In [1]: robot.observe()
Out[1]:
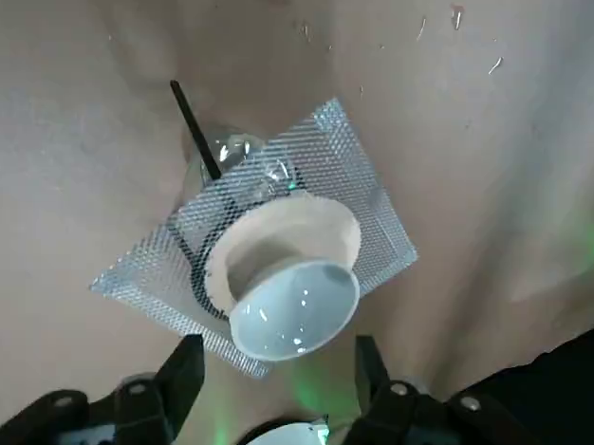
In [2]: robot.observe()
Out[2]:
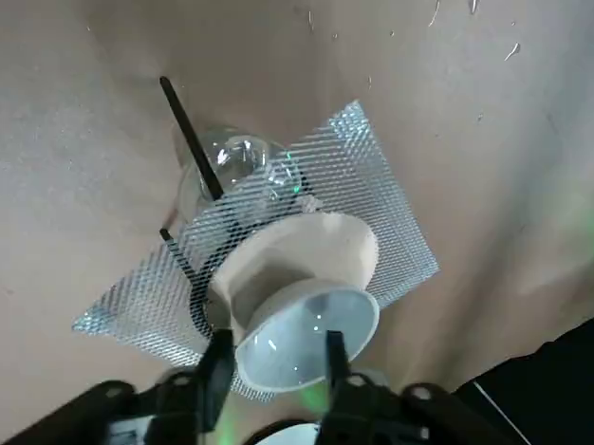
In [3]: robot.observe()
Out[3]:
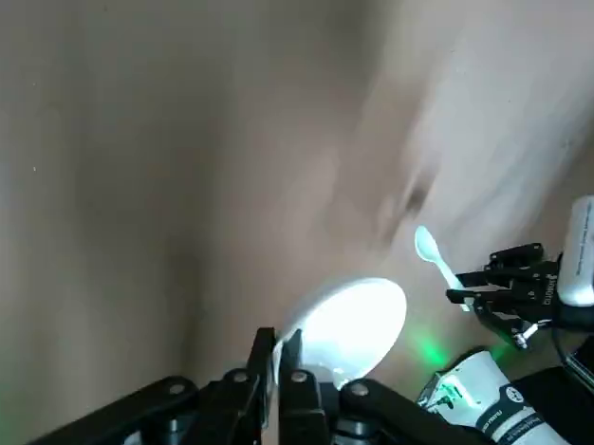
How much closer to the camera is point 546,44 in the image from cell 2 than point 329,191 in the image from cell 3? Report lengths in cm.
9.7 centimetres

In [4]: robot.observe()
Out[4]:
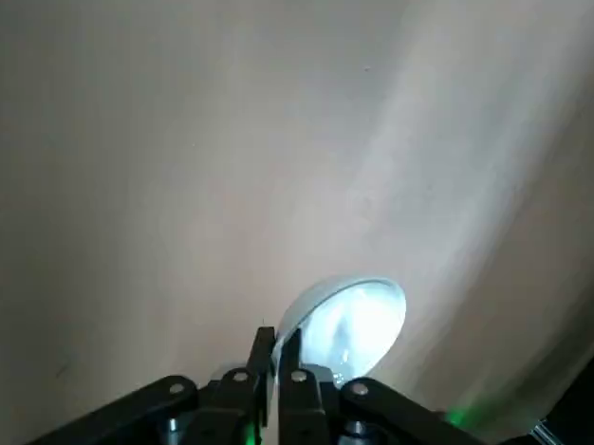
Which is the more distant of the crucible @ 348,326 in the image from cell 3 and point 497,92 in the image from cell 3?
point 497,92 in the image from cell 3

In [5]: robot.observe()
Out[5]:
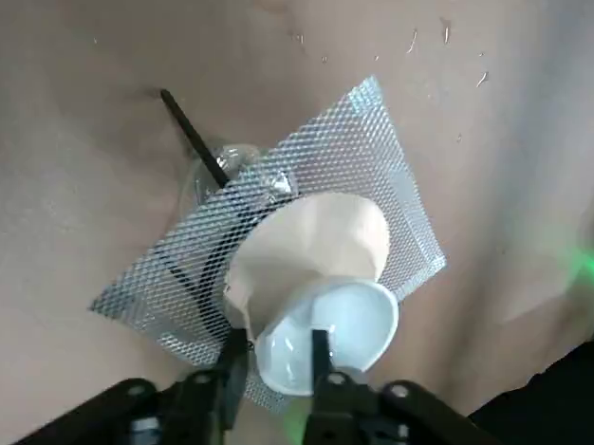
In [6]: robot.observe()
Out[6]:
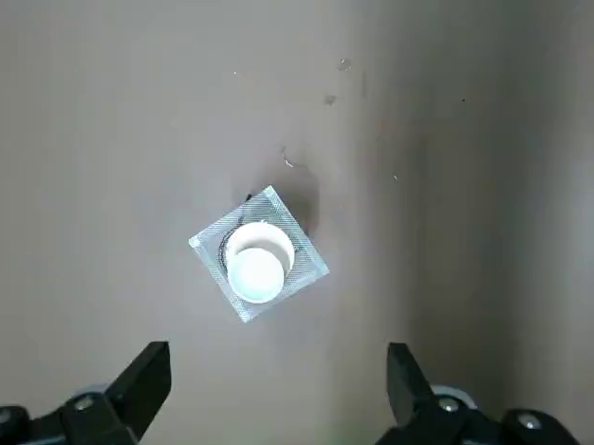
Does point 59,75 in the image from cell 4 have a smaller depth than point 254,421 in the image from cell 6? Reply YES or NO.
YES

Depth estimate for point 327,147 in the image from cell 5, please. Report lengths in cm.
13.4 centimetres

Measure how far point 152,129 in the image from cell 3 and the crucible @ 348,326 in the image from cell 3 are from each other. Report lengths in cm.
23.6 centimetres

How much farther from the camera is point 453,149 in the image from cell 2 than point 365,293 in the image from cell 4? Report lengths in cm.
19.5 centimetres

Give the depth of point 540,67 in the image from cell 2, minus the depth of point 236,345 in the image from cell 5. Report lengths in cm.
20.2 centimetres

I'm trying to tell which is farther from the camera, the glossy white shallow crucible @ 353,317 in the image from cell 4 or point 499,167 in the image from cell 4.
point 499,167 in the image from cell 4

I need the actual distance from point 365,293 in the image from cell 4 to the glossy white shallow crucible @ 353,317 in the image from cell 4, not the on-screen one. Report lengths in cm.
1.4 centimetres

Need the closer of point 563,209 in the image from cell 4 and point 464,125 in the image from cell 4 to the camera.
point 464,125 in the image from cell 4

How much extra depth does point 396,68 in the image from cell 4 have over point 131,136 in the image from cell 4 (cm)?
7.0 centimetres

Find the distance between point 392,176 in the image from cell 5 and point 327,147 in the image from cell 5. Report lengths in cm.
3.5 centimetres

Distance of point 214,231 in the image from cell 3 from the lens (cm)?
38.5 centimetres

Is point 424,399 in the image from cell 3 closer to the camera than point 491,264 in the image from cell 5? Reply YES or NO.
NO

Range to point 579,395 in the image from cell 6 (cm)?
59.7 centimetres

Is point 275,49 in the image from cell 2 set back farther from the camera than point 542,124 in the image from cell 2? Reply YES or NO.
NO

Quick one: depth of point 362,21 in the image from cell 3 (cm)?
32.8 centimetres

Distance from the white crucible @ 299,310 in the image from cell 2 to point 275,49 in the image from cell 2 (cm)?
16.9 centimetres

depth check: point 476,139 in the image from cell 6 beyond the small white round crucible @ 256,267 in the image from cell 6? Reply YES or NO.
YES

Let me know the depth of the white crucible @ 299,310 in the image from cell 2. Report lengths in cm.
14.7 centimetres

